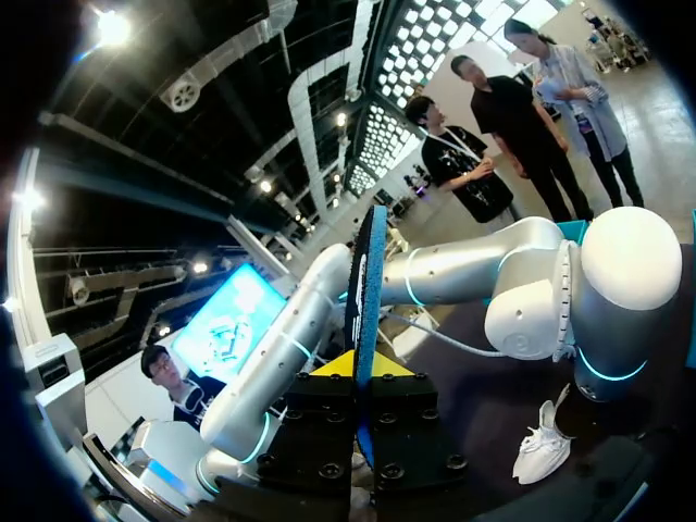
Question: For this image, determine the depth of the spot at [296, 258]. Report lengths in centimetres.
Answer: 725.2 centimetres

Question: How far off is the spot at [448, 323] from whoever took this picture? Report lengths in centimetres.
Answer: 93.5 centimetres

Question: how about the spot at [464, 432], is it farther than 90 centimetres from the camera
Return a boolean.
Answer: False

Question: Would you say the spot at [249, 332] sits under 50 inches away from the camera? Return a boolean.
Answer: False

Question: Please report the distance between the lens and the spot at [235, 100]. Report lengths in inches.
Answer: 120.3 inches

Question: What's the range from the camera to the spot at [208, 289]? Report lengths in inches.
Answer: 232.5 inches

